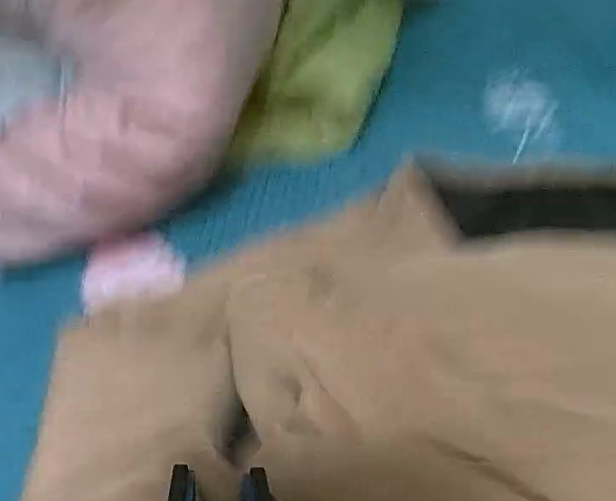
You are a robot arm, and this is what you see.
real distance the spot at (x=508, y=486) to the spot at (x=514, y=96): 285 mm.
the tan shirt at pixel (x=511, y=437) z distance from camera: 149 mm.
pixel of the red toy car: Red toy car not visible.
